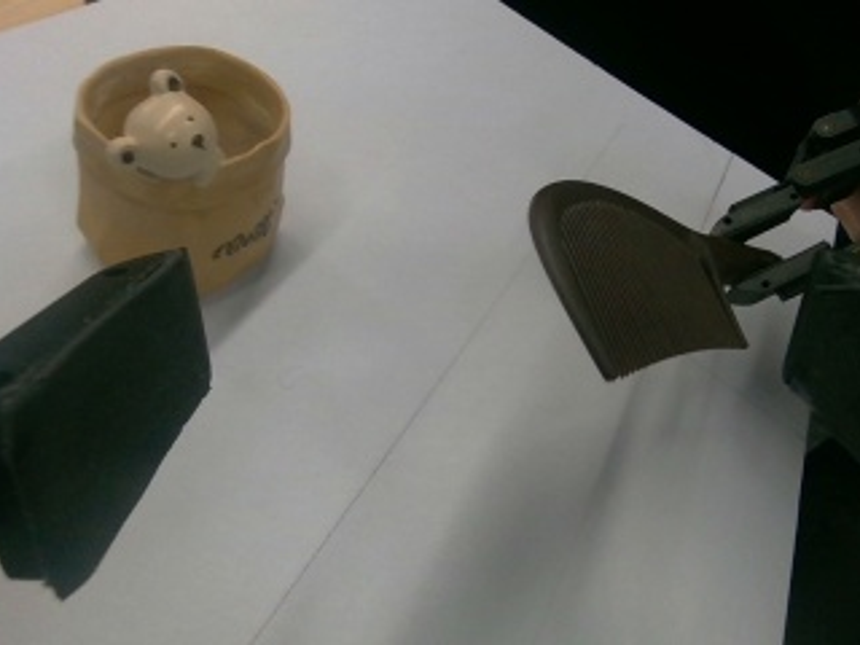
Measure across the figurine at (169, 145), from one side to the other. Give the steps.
Actual span ≈ 2.8 cm
Edge pixels: (151, 175), (197, 102)
Apparent span = √((197 − 151)² + (175 − 102)²) = 86 px
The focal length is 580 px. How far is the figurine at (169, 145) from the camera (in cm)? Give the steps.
Depth = focal length × actual span ÷ apparent span = 580 × 2.8 ÷ 86 = 18.9 cm
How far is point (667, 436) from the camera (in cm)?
31.3
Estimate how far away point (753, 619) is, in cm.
27.1
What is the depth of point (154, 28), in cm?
35.2
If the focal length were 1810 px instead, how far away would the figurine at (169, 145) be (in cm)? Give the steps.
Depth = focal length × actual span ÷ apparent span = 1810 × 2.8 ÷ 86 = 58.9 cm
